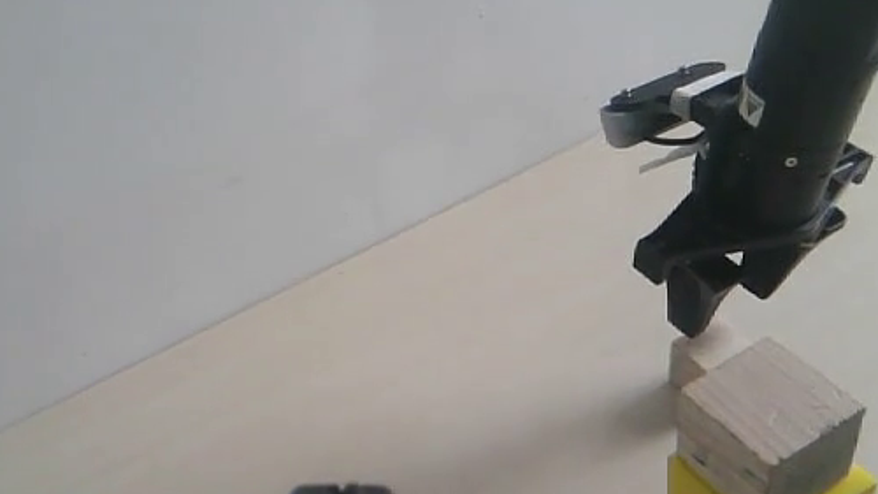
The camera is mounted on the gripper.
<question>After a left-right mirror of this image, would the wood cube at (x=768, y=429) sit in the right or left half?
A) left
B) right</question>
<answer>A</answer>
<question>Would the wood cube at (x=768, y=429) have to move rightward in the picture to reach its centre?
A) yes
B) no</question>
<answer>B</answer>
